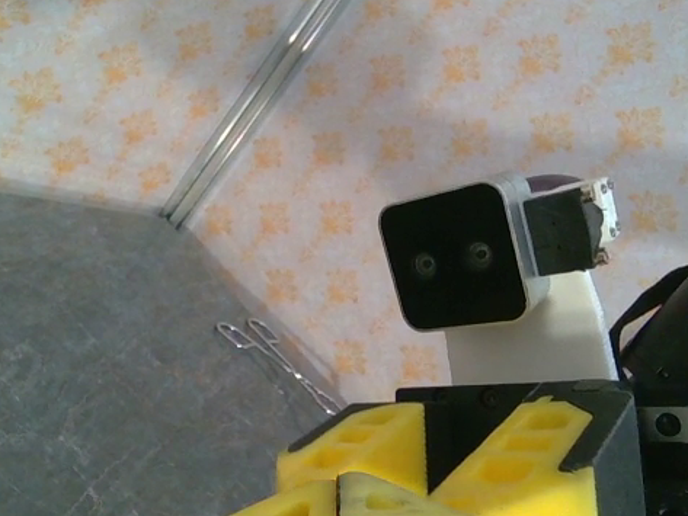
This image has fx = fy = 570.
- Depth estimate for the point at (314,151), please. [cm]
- 79.1 centimeters
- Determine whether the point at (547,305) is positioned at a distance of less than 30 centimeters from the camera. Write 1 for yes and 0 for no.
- 1
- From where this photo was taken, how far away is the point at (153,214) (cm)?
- 79.0 centimeters
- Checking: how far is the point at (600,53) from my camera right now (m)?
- 0.654 meters
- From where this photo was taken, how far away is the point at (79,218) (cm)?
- 64.3 centimeters
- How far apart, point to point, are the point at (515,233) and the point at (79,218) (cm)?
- 59.5 centimeters
